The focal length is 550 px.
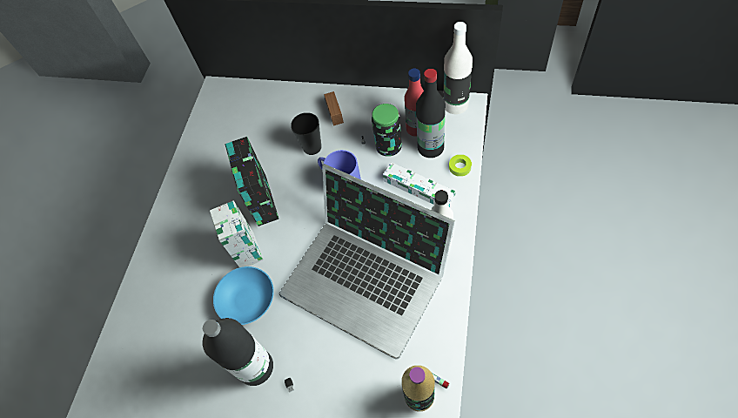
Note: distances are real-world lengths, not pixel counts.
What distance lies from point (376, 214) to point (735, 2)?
1549 mm

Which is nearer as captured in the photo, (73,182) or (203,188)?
(203,188)

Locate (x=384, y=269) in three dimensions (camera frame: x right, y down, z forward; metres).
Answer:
(0.039, 0.153, 1.398)

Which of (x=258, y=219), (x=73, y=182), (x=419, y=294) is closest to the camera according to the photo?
(x=419, y=294)

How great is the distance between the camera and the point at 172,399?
130.3 centimetres

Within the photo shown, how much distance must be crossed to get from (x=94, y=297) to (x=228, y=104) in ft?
3.347

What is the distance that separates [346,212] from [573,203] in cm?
115.1

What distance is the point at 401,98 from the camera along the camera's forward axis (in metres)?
1.684

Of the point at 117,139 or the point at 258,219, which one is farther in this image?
the point at 117,139

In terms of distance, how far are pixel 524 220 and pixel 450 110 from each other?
0.721 meters

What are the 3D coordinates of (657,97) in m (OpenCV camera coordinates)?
(1.230, -0.473, 2.355)

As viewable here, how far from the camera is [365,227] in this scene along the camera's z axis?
4.597 feet

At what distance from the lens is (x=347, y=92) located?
5.636 ft

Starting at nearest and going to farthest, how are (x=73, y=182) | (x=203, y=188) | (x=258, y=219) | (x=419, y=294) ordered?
(x=419, y=294) < (x=258, y=219) < (x=203, y=188) < (x=73, y=182)

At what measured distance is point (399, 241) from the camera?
4.472 ft

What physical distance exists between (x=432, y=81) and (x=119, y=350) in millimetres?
1018

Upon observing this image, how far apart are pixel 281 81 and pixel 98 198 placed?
3.791ft

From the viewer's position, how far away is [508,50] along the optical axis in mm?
2431

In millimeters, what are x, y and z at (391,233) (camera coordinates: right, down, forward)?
(55, 61, 1361)

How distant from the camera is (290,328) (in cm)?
135.9

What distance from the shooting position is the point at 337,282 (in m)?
1.393

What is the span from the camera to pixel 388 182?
153.2cm

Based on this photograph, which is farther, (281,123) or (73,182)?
(73,182)
